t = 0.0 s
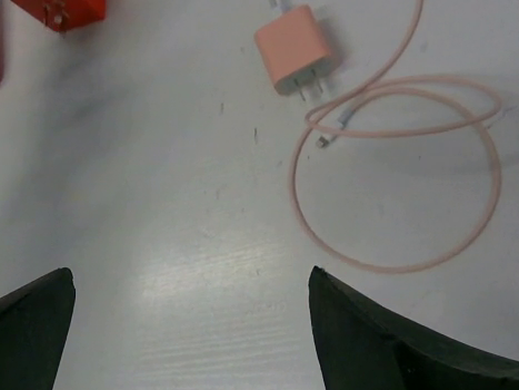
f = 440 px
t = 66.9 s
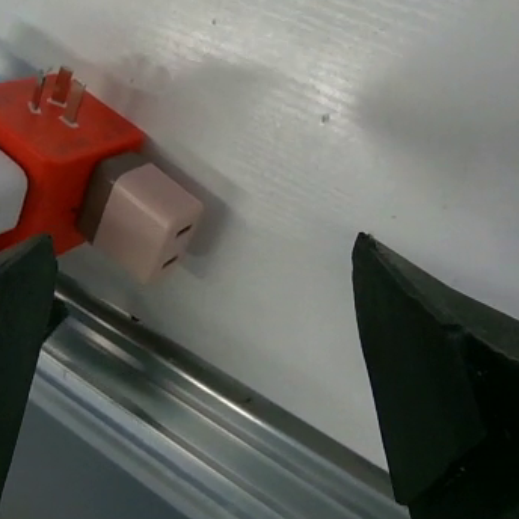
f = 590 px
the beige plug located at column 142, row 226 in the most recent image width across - 0.050 m
